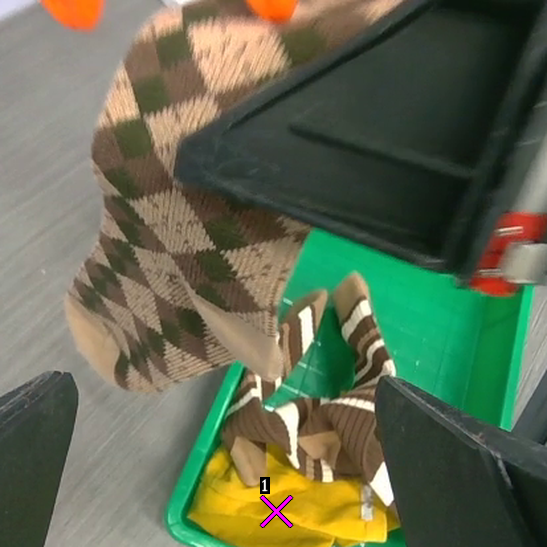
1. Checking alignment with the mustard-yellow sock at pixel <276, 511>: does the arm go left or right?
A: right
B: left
A
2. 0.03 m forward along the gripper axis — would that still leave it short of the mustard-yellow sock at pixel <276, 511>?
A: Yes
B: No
A
